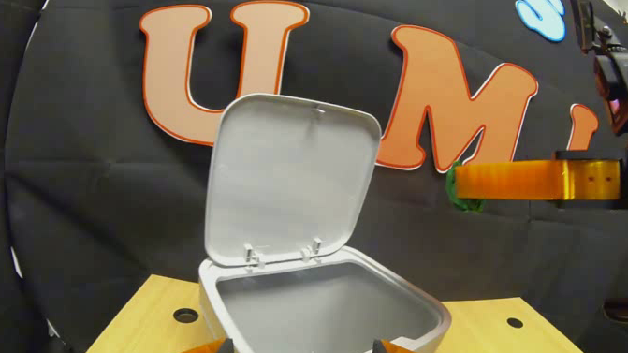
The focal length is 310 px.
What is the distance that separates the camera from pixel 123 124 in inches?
19.84

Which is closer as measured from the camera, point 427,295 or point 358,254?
point 427,295

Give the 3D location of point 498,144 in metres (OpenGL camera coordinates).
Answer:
(0.399, 0.090, -0.565)

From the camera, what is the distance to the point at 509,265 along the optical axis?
711 mm

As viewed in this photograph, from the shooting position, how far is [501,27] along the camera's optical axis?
1.650 ft

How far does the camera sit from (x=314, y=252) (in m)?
0.387

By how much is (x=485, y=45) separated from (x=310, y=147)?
1.649 feet

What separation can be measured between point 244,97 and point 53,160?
51.7cm

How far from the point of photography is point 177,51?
474 mm

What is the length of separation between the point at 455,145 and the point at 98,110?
716mm

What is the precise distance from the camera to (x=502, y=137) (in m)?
0.560

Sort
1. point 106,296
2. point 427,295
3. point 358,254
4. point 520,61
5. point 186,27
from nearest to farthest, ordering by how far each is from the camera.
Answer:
point 427,295
point 358,254
point 186,27
point 520,61
point 106,296

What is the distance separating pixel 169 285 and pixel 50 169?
0.443 meters

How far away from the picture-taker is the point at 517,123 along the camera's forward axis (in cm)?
55.3

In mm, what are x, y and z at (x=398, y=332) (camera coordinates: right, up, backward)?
(110, -219, -320)

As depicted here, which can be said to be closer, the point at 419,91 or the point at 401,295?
the point at 401,295

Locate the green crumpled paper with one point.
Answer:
(474, 203)

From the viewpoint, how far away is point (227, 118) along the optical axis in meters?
0.259
